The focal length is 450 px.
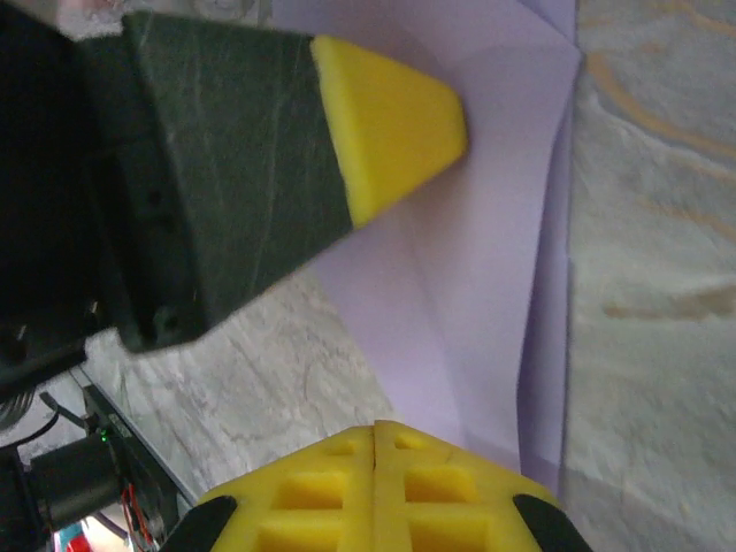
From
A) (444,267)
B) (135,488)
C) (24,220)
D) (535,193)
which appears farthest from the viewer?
(135,488)

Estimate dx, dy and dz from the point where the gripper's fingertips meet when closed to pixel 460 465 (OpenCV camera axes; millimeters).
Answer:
(14, -5, -21)

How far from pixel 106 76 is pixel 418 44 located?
71mm

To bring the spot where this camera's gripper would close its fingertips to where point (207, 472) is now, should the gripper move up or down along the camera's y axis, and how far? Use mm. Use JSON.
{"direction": "down", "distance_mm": 84}

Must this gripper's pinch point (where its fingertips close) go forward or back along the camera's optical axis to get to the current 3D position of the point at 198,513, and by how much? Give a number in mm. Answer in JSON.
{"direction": "back", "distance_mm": 32}

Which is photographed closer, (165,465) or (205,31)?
(205,31)

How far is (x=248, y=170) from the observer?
0.08 meters

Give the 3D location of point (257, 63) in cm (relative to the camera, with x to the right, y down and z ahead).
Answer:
(-2.0, -3.8, 7.9)

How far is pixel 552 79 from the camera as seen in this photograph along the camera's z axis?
9.1 cm

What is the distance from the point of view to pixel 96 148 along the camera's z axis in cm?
8.7

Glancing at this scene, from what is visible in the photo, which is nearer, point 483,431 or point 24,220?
point 24,220

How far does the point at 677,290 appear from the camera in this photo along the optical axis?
0.271 ft

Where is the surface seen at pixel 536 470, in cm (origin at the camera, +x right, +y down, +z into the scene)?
(4.2, 4.8, 11.1)

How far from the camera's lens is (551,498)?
63 mm

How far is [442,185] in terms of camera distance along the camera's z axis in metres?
0.12

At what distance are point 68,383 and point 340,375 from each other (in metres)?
0.51

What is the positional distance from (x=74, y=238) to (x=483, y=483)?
8.3 cm

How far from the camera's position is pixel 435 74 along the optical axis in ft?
0.36

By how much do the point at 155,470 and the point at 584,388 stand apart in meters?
0.34

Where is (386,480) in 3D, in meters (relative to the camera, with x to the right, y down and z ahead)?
(0.003, 0.031, 0.068)

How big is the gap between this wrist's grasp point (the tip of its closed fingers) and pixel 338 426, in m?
0.08

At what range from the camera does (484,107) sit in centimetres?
10.3

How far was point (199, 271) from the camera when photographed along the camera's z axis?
0.09 meters

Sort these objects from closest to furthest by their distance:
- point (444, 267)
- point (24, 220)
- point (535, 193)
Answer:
point (24, 220), point (535, 193), point (444, 267)

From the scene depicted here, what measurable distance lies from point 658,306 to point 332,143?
6.9cm

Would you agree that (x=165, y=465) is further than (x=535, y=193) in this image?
Yes
